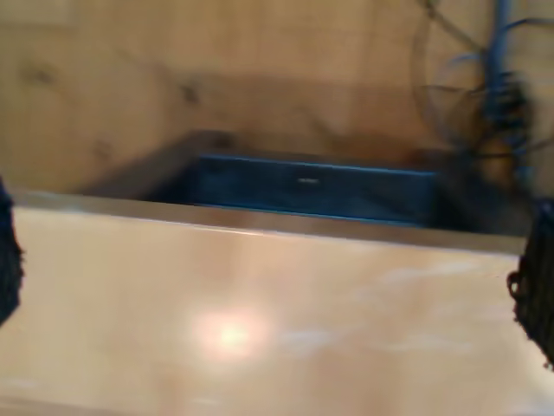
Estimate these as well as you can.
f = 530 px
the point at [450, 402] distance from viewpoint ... 36.1 cm
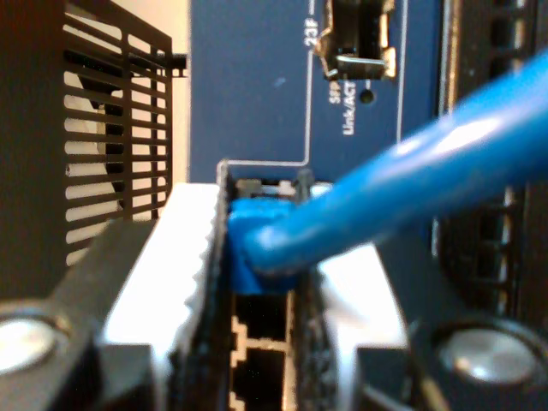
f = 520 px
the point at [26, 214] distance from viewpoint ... 34.4 cm
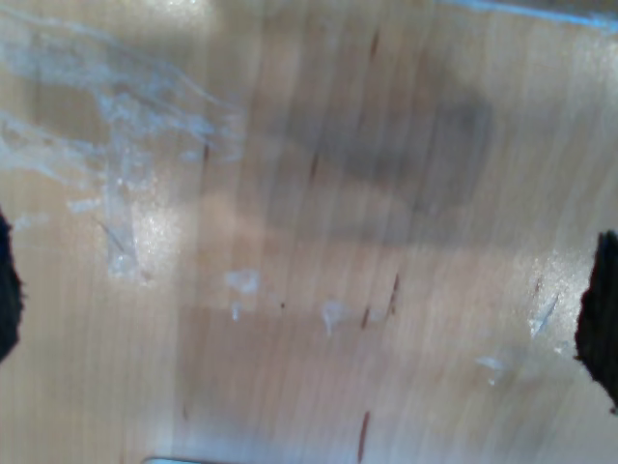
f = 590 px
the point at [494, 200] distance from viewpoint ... 16.0 cm
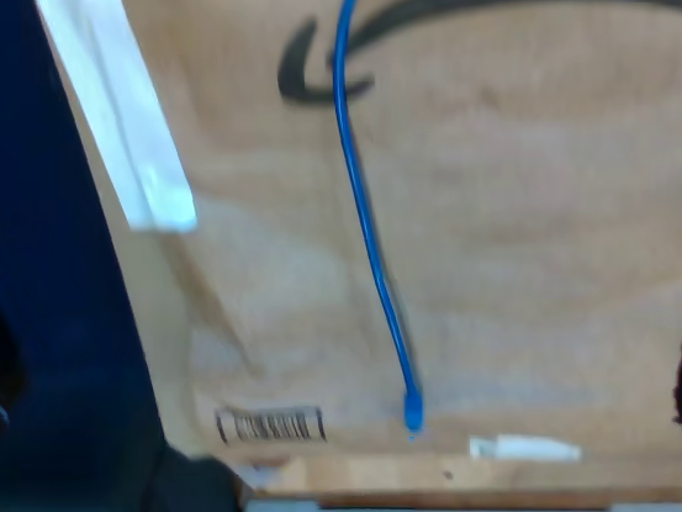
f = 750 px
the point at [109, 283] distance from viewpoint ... 54.2 cm
